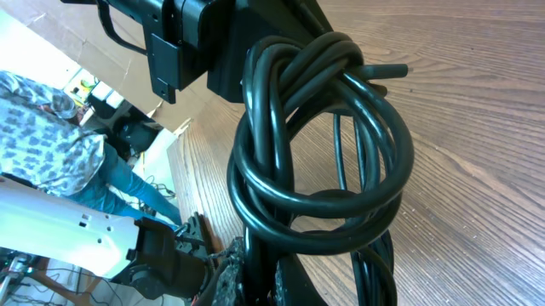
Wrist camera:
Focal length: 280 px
the depth at the point at [217, 82]?
A: 0.16 m B: 0.08 m
Answer: A
Depth order question: does the point at [195, 196] come after the point at [488, 154] going away from the camera?
A: Yes B: No
Answer: A
What's the z-distance of the point at [249, 185] from the camera?
A: 0.05 m B: 0.08 m
Answer: B
Distance of the point at [304, 59] from the lens?
A: 0.10 m B: 0.06 m
Answer: A
What's the camera depth reading for the point at [400, 87]?
A: 0.90 m B: 0.45 m
Answer: B
Is the point at [201, 216] less than 0.4 m from the camera?
A: Yes B: No
Answer: B
In three-dimensional space, how far apart are the point at [195, 196] and the point at [400, 87]?
A: 0.48 m B: 3.42 m C: 0.92 m D: 1.78 m
Answer: A
I'd like to know the distance between the point at [488, 154] and the point at [217, 82].
A: 0.06 m B: 0.32 m C: 0.19 m D: 0.11 m
Answer: B
